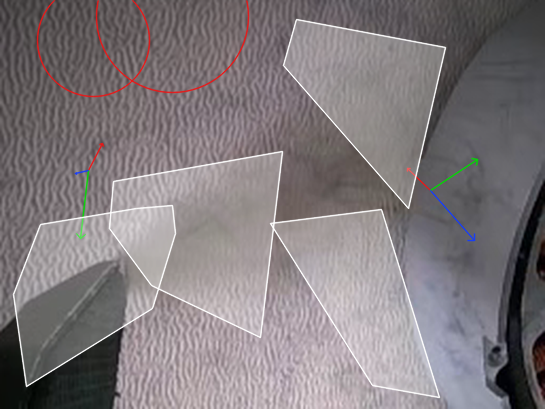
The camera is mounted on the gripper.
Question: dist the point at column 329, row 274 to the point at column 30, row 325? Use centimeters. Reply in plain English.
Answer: The point at column 329, row 274 and the point at column 30, row 325 are 4.9 centimetres apart.

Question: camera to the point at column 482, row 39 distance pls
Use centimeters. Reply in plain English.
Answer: Along the camera's viewing axis, the point at column 482, row 39 is 11.8 centimetres out.

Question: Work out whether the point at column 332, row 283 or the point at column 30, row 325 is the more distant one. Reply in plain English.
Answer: Depth comparison of the point at column 332, row 283 and the point at column 30, row 325: the farther is the point at column 332, row 283.

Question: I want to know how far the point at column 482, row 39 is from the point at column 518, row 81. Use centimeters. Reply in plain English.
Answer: The estimated distance from the point at column 518, row 81 to the point at column 482, row 39 is 1.4 centimetres.

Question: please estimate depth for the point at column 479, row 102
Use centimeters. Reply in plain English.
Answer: The depth of the point at column 479, row 102 is 11.2 centimetres.

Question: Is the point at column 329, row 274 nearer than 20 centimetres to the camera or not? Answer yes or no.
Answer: Yes.

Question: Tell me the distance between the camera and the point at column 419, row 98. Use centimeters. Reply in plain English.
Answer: Looking through the camera, the point at column 419, row 98 is about 11.7 centimetres away.

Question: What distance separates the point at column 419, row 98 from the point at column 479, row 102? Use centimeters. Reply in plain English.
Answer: The direct distance between the point at column 419, row 98 and the point at column 479, row 102 works out to 0.9 centimetres.

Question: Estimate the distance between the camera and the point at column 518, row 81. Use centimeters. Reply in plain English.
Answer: The distance from the camera to the point at column 518, row 81 is 10.6 centimetres.

